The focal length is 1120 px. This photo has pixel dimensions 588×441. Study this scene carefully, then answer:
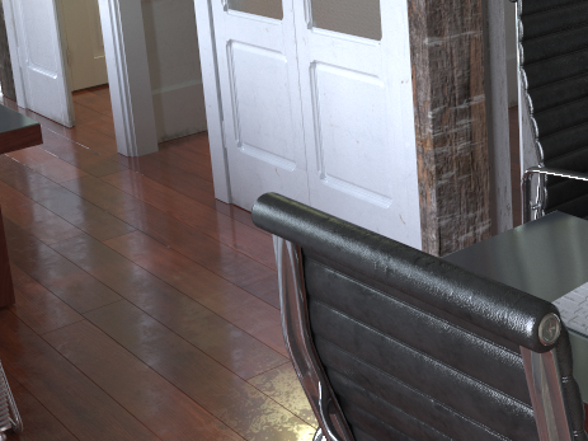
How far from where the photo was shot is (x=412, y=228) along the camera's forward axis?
327 centimetres

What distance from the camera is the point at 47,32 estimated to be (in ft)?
17.2

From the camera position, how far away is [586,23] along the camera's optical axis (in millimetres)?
2414

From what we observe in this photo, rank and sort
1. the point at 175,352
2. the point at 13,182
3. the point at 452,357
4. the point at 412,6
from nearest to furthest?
the point at 452,357 → the point at 412,6 → the point at 175,352 → the point at 13,182

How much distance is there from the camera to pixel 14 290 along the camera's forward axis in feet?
11.9

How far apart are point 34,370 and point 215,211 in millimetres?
1145

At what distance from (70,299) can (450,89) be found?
1478 mm

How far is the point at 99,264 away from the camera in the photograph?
12.3 ft

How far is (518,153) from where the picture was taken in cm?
441

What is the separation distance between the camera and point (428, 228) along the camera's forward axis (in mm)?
2761

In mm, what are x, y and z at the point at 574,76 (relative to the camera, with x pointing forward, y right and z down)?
(2402, 612, -309)

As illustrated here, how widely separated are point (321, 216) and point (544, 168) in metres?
1.22

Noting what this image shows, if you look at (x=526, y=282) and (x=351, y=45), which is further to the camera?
(x=351, y=45)

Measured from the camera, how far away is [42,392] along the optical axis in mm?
3024

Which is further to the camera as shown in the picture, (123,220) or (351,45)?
(123,220)

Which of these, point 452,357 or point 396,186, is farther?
point 396,186

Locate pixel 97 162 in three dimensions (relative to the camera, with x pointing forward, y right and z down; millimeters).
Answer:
(4791, -821, -249)

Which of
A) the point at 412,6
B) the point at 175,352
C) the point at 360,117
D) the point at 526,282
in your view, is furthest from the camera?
the point at 360,117

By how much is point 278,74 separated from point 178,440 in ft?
4.52

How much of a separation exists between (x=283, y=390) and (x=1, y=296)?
106 cm

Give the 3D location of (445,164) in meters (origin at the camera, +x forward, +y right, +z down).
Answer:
(2.69, 0.36, -0.13)

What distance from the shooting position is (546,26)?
2342mm

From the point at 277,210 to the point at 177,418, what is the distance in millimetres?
1714
